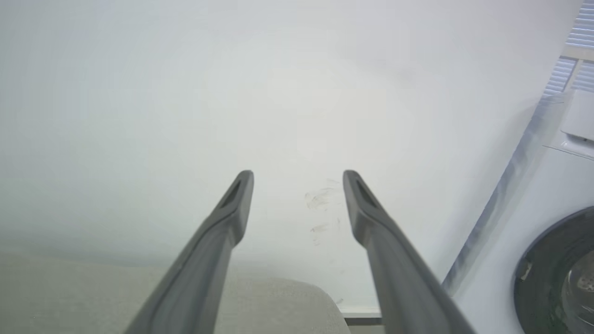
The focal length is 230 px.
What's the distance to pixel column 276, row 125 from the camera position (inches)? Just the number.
20.5
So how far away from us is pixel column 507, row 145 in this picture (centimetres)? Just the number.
55.7
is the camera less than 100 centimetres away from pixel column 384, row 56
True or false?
True.
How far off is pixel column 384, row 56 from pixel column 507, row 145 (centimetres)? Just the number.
40.0
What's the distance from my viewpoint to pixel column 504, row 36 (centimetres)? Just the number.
44.7
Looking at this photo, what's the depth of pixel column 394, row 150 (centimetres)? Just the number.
55.4
